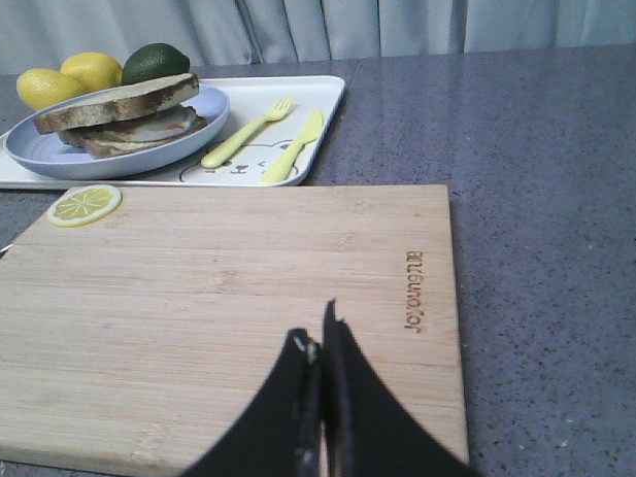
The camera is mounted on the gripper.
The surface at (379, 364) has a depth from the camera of 26 centimeters.
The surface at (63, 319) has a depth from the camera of 32 centimeters.
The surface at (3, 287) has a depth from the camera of 35 centimeters.
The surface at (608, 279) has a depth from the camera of 32 centimeters.
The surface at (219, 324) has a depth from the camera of 30 centimeters.
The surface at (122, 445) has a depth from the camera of 24 centimeters.
